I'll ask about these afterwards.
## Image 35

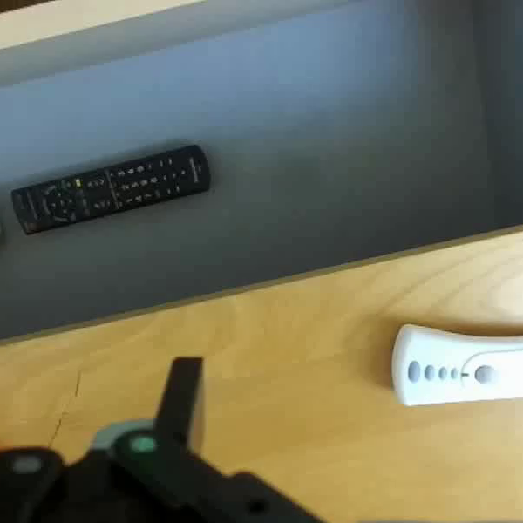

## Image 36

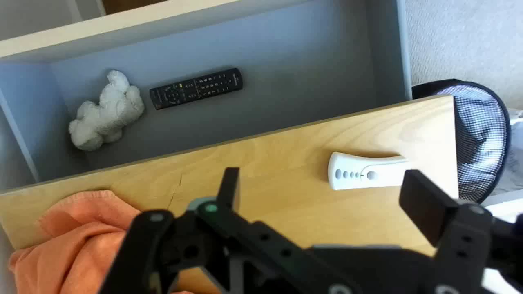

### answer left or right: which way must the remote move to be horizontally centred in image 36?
Right.

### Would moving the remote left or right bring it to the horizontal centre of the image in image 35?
Right.

